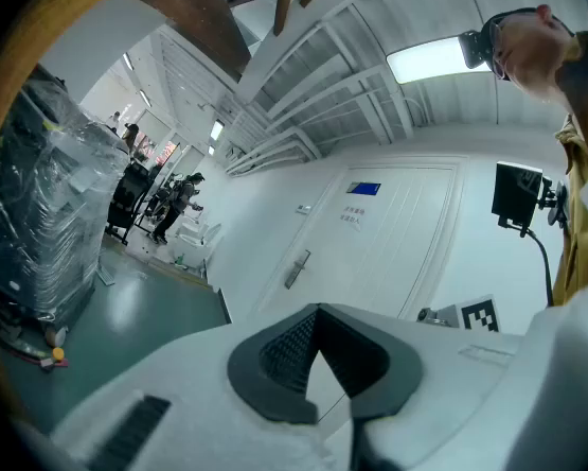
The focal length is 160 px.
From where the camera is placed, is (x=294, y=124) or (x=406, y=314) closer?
(x=406, y=314)

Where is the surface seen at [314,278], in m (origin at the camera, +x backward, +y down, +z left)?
(-1.113, 0.307, -0.140)

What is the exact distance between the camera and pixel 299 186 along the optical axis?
1886 millimetres

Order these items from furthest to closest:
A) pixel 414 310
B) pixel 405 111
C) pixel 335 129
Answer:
pixel 335 129
pixel 405 111
pixel 414 310

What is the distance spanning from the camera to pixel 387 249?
82.8 cm

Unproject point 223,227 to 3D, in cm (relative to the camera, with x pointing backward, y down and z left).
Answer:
(-334.2, -16.3, 153.0)

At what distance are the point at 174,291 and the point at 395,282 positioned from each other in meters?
2.19

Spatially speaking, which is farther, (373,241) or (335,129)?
(335,129)

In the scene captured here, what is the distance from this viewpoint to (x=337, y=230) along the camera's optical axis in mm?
1167

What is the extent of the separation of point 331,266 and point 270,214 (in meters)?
1.22

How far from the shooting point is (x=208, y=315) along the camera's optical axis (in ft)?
5.29

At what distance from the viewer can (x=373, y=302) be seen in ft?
2.46

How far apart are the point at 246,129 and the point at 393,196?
2.89m

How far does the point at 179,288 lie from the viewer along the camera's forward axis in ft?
5.79

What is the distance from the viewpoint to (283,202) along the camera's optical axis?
1.97 m

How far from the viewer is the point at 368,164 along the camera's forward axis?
123.7 centimetres

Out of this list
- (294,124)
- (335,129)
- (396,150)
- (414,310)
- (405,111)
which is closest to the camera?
(414,310)

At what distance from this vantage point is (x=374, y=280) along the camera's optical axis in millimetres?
802

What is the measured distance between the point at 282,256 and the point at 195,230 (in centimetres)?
283.1

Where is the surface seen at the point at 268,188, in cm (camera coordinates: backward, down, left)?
(-254.5, -76.6, 42.2)

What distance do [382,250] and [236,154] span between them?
409.3cm

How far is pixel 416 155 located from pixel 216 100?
2922 mm

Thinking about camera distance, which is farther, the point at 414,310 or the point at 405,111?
the point at 405,111
